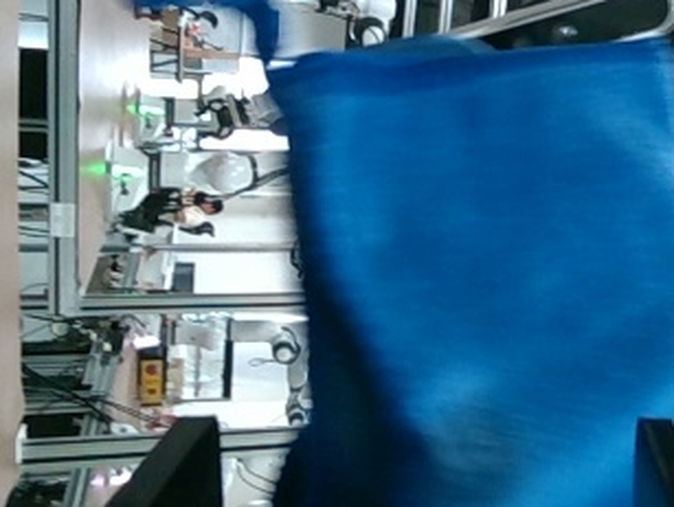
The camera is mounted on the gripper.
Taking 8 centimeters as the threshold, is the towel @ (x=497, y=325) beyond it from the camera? yes
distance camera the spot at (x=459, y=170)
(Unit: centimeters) approx. 20.1 centimeters
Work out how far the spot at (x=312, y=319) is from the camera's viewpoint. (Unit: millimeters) approx. 187 millimeters
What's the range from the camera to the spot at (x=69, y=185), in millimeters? approx. 2044 millimeters
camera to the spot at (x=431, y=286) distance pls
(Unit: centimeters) approx. 19.0 centimeters
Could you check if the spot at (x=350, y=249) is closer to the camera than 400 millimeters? yes
